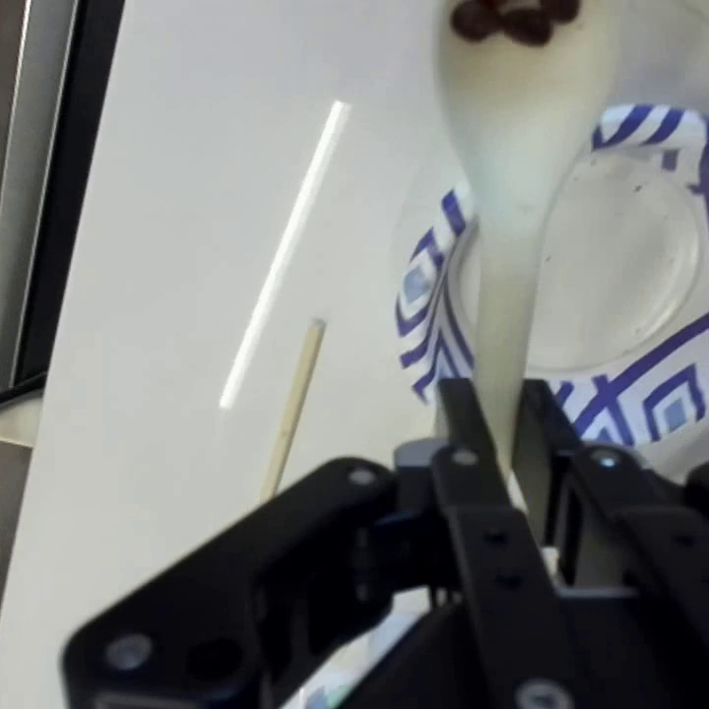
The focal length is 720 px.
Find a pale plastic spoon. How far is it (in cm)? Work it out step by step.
Pixel: (523, 95)
Opposite edges: (509, 471), (527, 45)
Size in pixels = sqrt((527 - 509)^2 + (471 - 45)^2) = 426 px
Actual size: about 9.4 cm
Depth = focal length * actual size / size in pixels = 720 * 9.4 / 426 = 15.9 cm
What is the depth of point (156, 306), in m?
0.296
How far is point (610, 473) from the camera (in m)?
0.123
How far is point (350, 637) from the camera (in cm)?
11.8
